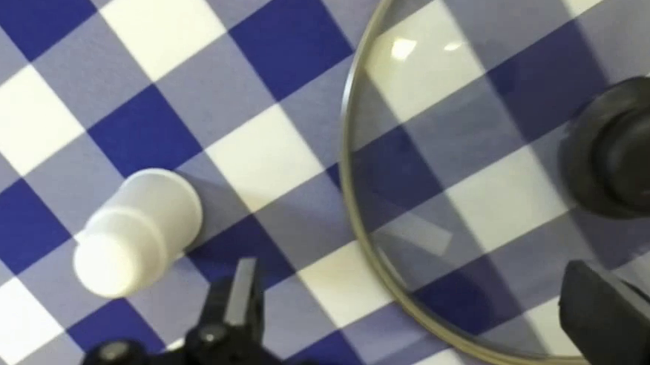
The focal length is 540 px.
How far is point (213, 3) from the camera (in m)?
0.259
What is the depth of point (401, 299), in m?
0.291
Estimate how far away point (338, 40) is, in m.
0.261
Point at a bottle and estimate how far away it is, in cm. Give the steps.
Pixel: (140, 231)
Edges: (104, 203), (171, 267)
Size in pixels = √((171 - 104)² + (267 - 203)²) = 93 px
Actual size ≈ 4.1 cm
Depth = focal length · actual size / size in pixels = 540 · 4.1 / 93 = 23.8 cm
